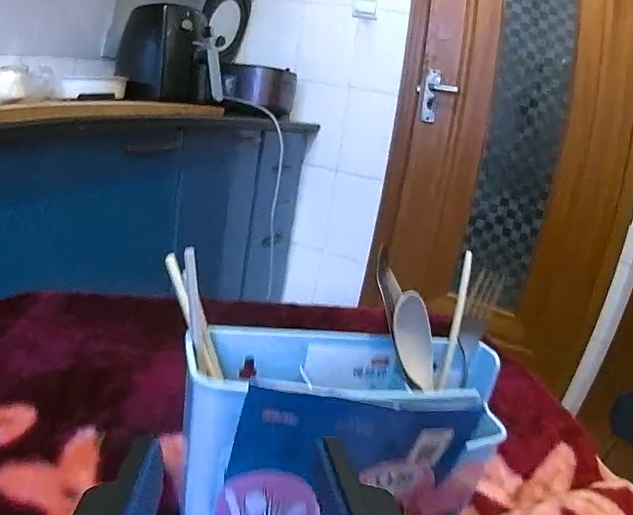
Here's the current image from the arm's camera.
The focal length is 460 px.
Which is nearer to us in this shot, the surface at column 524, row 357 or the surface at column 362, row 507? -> Between the surface at column 524, row 357 and the surface at column 362, row 507, the one more in the foreground is the surface at column 362, row 507.
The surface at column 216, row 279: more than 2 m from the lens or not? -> No.
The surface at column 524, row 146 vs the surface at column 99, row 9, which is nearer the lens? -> Between the surface at column 524, row 146 and the surface at column 99, row 9, the one more in the foreground is the surface at column 99, row 9.
